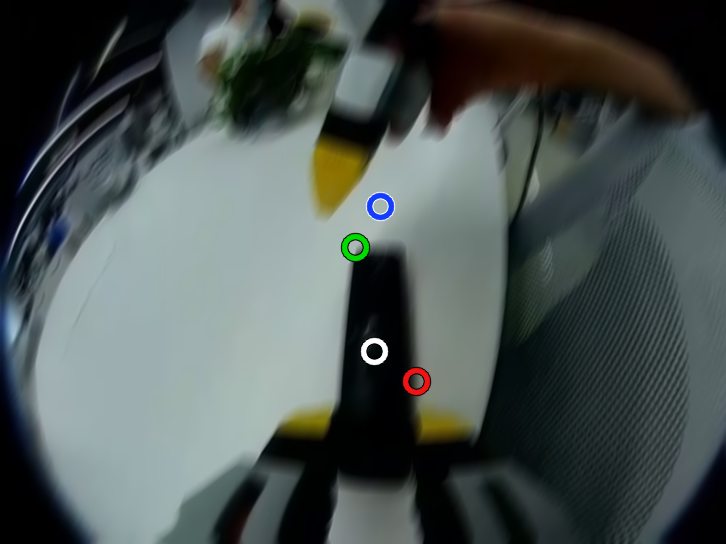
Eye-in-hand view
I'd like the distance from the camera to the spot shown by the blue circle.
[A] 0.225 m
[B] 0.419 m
A
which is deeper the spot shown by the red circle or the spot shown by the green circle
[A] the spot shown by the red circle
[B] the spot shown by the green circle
B
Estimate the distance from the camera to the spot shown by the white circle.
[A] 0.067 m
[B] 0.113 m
B
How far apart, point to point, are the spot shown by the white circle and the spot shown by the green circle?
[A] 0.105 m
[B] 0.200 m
A
